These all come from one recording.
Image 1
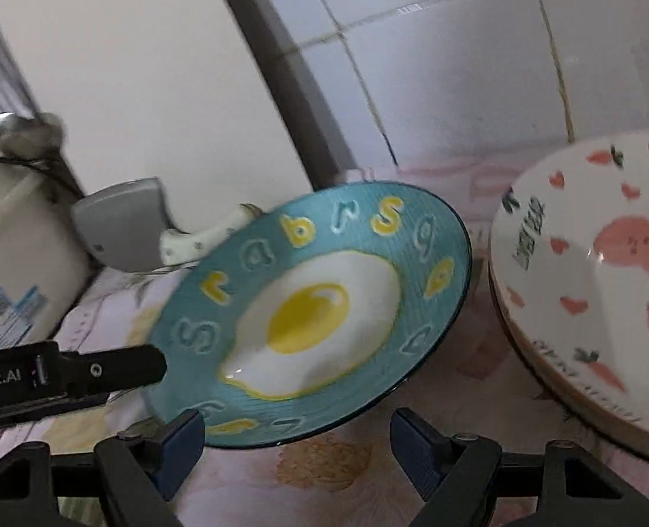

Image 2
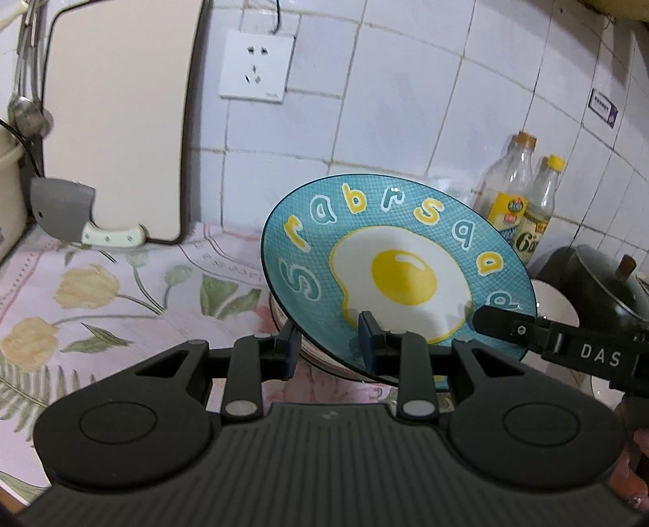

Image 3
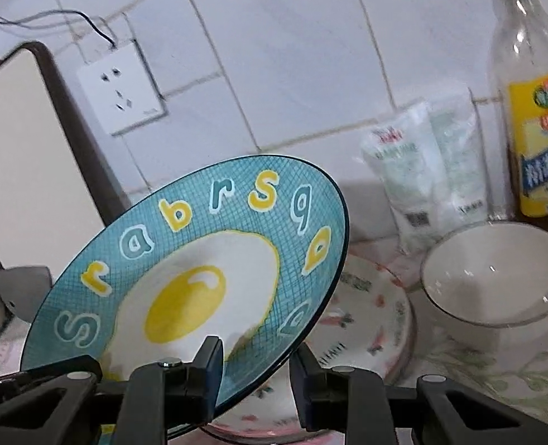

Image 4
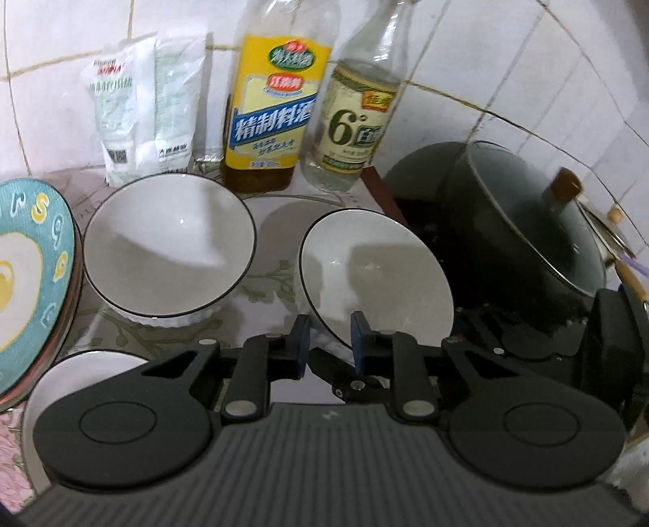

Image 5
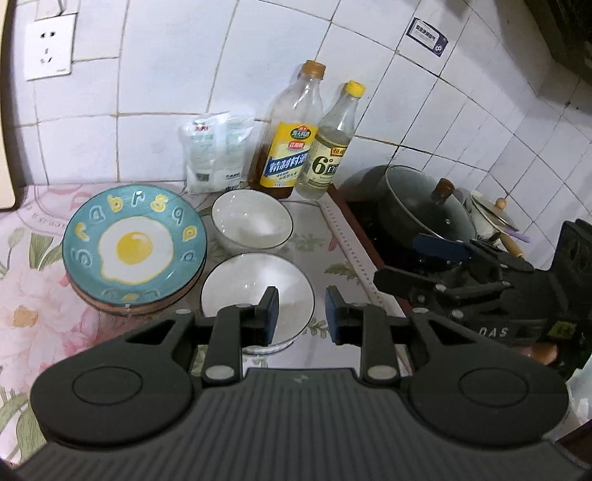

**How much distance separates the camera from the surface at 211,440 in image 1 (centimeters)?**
The camera sees the surface at 211,440 in image 1 at a depth of 17.0 centimetres.

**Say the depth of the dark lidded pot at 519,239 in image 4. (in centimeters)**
The estimated depth of the dark lidded pot at 519,239 in image 4 from the camera is 23.1 centimetres.

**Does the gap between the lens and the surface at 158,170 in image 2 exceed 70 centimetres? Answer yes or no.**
No.

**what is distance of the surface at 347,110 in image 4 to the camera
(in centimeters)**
The camera sees the surface at 347,110 in image 4 at a depth of 26.1 centimetres.

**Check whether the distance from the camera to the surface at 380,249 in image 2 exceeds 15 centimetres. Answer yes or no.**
Yes.

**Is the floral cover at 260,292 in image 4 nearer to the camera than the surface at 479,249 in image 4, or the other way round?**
Out of the surface at 479,249 in image 4 and the floral cover at 260,292 in image 4, closest to the camera is the floral cover at 260,292 in image 4.

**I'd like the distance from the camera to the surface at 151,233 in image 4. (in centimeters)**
From where the picture was taken, the surface at 151,233 in image 4 is about 20.7 centimetres away.

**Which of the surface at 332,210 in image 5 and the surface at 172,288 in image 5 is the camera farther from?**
Comparing the surface at 332,210 in image 5 with the surface at 172,288 in image 5, the object at greater depth is the surface at 332,210 in image 5.

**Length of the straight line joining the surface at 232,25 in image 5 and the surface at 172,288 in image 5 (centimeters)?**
In the real scene, the surface at 232,25 in image 5 and the surface at 172,288 in image 5 are separated by 35.9 centimetres, point to point.

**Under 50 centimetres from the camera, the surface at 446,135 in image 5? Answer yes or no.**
No.

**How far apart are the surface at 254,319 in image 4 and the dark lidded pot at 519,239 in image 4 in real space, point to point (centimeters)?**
The vector from the surface at 254,319 in image 4 to the dark lidded pot at 519,239 in image 4 has a length of 23.4 centimetres.

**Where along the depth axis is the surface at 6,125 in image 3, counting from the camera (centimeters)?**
The z-distance from the camera to the surface at 6,125 in image 3 is 45.6 centimetres.

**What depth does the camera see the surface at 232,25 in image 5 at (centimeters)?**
The camera's distance to the surface at 232,25 in image 5 comes out to 30.7 centimetres.

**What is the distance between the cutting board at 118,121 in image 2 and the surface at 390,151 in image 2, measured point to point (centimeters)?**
A string stretched from the cutting board at 118,121 in image 2 to the surface at 390,151 in image 2 would measure 38.6 centimetres.

